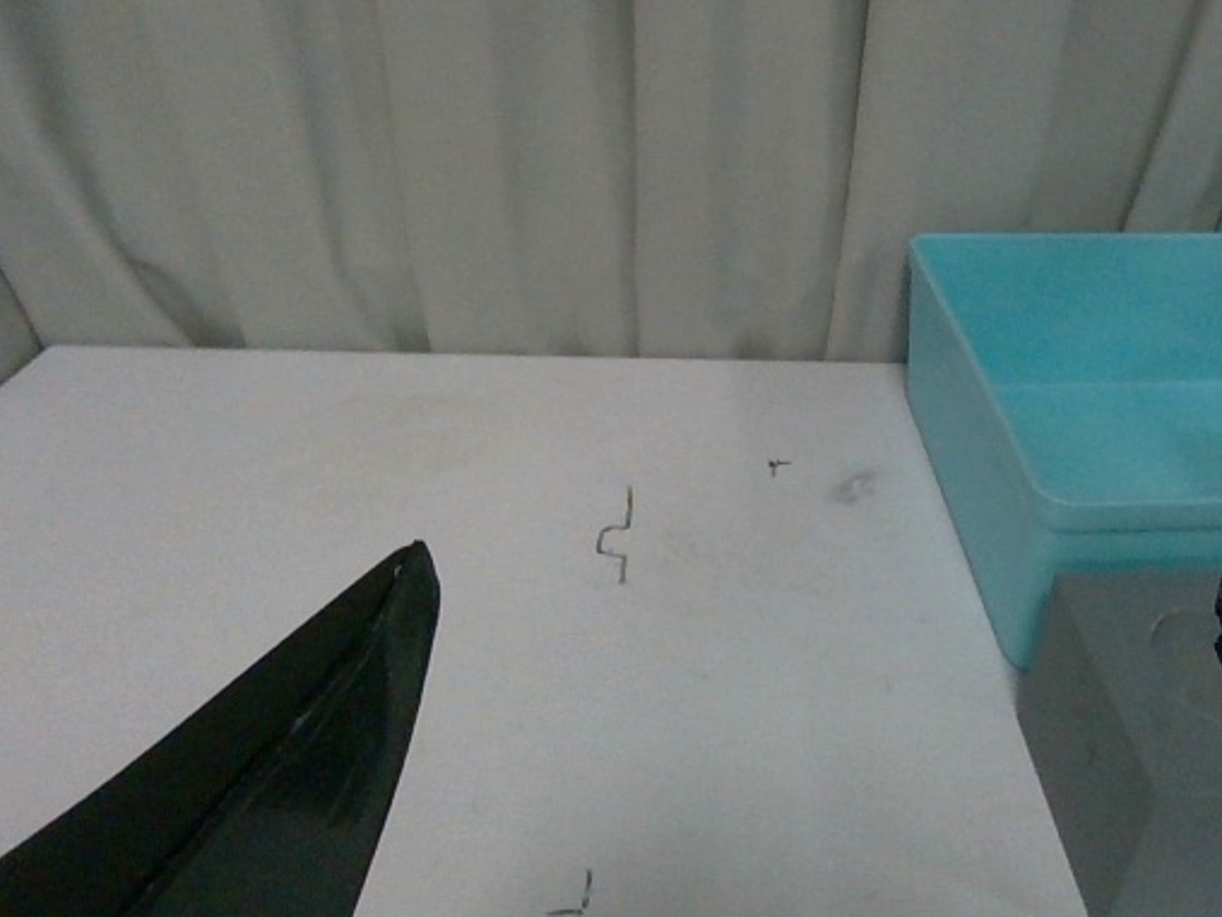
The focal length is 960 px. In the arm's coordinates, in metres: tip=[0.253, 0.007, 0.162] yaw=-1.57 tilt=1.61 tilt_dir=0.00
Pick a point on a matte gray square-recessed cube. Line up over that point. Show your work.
Matte gray square-recessed cube: pixel (1131, 718)
Going straight down, the gripper lands: below the image
Gap right in the image ≈ 0.123 m
Gap up in the image ≈ 0.128 m
Image right, in the arm's axes = (cos(yaw), sin(yaw)) = (cos(-1.57), sin(-1.57)) = (0.001, -1.000)
Image up, in the arm's axes = (-sin(yaw), cos(yaw)) = (1.000, 0.001)
Move = gap right × image right + gap up × image up = 0.123 × (0.001, -1.000) + 0.128 × (1.000, 0.001) = (0.128, -0.123) m
New position = tip + move = (0.253, 0.007) + (0.128, -0.123) = (0.381, -0.116) m
Length of the move = √(0.128² + (-0.123)²) = 0.178 m
Lined up already (within 0.02 m)? 0.178 ≥ 0.02, so no
